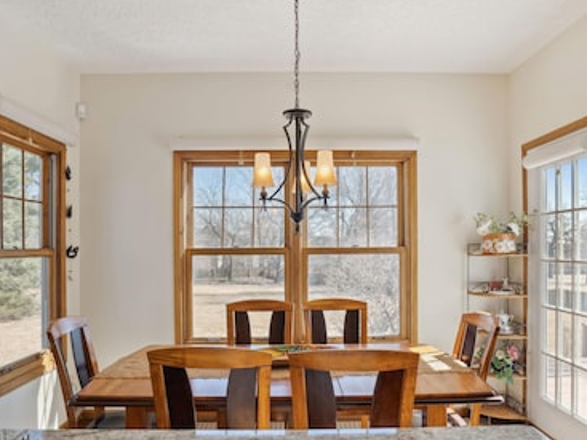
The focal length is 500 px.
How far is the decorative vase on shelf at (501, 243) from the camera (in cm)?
341.4
